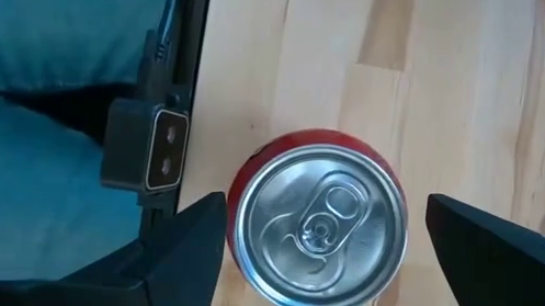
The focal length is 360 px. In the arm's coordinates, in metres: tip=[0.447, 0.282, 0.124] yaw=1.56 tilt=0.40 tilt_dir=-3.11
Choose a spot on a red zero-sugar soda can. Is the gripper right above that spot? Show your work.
Red zero-sugar soda can: pixel (317, 222)
Spot straight below the gripper: (335, 206)
Gap right in the image ≈ -0.006 m
Gap up in the image ≈ -0.005 m
Image right, in the arm's axes = (cos(yaw), sin(yaw)) = (cos(1.56), sin(1.56)) = (0.011, 1.000)
Image up, in the arm's axes = (-sin(yaw), cos(yaw)) = (-1.000, 0.011)
Move = gap right × image right + gap up × image up = -0.006 × (0.011, 1.000) + (-0.005) × (-1.000, 0.011) = (0.005, -0.006) m
New position = tip + move = (0.447, 0.282) + (0.005, -0.006) = (0.452, 0.276) m
Distance to move = √(0.005² + (-0.006)²) = 0.008 m
Lined up (within 0.02 m)? 0.008 < 0.02, so yes
